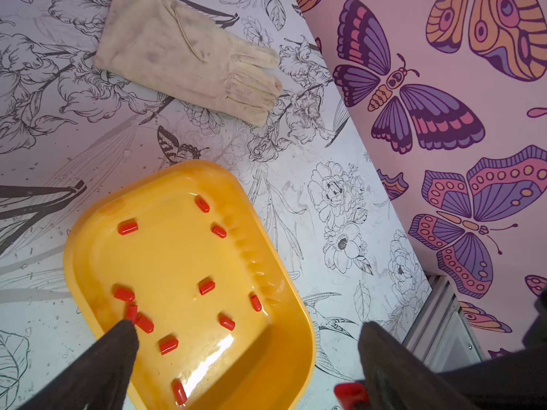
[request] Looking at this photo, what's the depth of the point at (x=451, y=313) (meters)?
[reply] Approximately 0.556 meters.
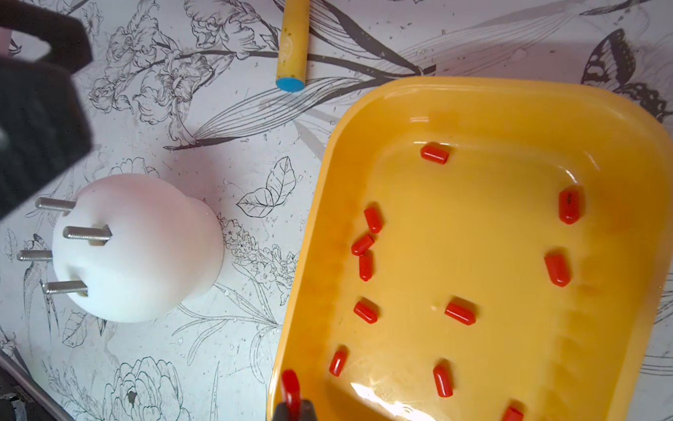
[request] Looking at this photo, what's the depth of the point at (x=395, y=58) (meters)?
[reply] Approximately 0.276 meters.
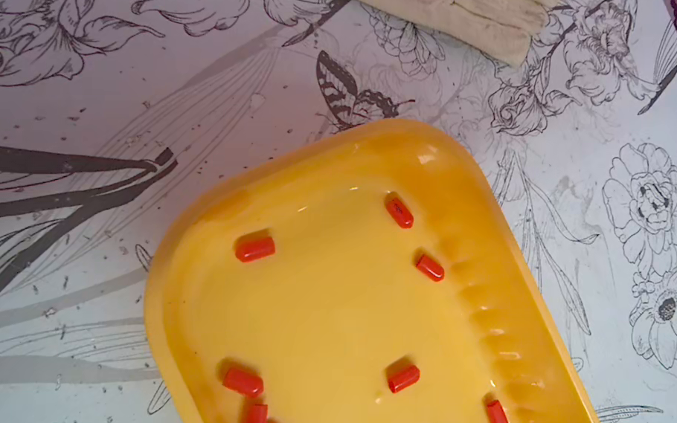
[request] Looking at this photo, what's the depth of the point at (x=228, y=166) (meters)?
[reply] Approximately 0.290 meters.
